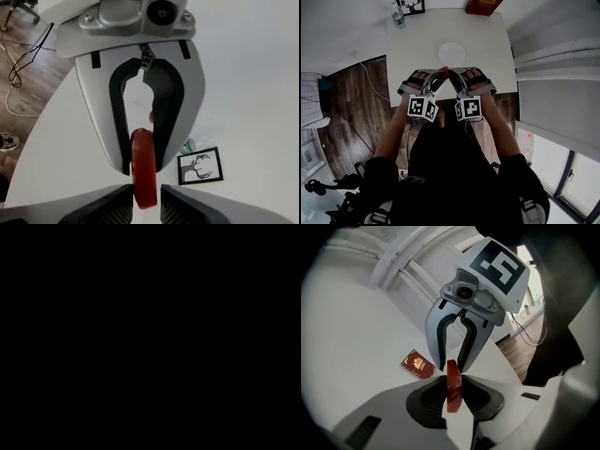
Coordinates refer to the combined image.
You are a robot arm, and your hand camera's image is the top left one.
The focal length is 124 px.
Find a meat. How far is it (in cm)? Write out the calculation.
Position in the image: (143, 164)
Opposite edges: (132, 169), (156, 167)
Size in the image = √((156 - 132)² + (169 - 167)²) = 24 px
Actual size ≈ 1.7 cm
Distance = focal length · actual size / size in the image = 124 · 1.7 / 24 = 8.8 cm
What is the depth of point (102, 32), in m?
0.084
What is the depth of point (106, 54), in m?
0.094
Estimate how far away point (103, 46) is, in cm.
9.0
